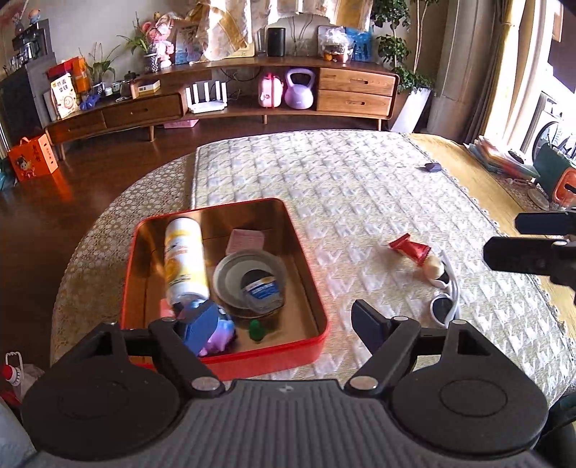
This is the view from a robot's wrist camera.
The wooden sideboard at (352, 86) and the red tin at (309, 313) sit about 159cm from each other.
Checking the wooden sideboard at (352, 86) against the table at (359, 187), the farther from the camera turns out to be the wooden sideboard.
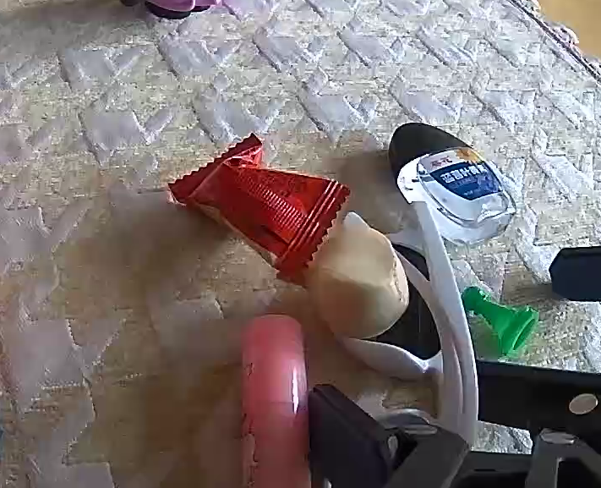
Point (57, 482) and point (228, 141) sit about 14cm from each other.
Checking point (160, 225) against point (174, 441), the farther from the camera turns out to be point (160, 225).
